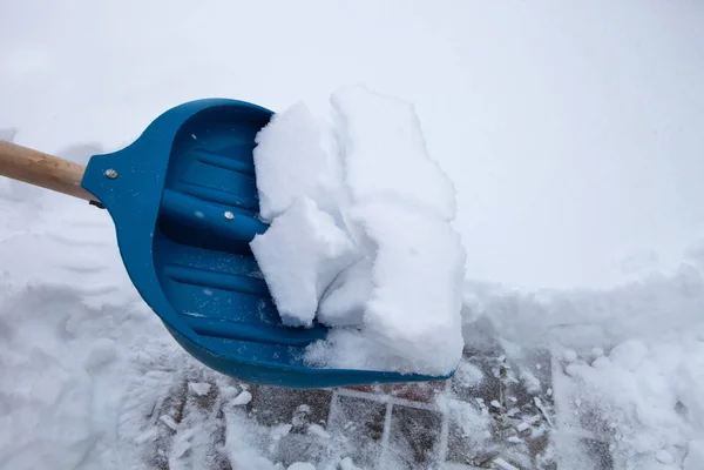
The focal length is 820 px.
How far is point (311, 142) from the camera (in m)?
1.147
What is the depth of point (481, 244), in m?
1.341
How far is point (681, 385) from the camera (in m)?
1.224
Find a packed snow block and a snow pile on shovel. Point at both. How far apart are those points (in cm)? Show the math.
Packed snow block: pixel (414, 284), depth ≈ 100.8 cm
Snow pile on shovel: pixel (361, 235), depth ≈ 107.4 cm
Difference in the image plane ≈ 8.8 cm
Depth difference = 107.4 − 100.8 = 6.6 cm
Straight-line distance = √(difference in the image plane² + depth difference²) = √(8.8² + 6.6²) = 11.0 cm
